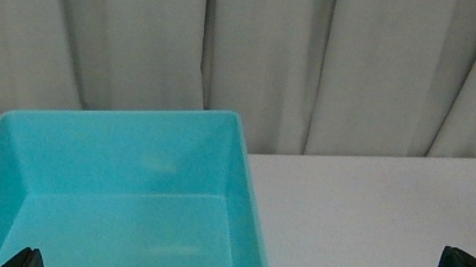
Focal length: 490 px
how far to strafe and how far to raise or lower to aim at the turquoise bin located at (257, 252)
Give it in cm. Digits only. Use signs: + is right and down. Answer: (+3.6, +14.9)
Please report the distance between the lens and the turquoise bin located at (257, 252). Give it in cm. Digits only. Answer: 31.9
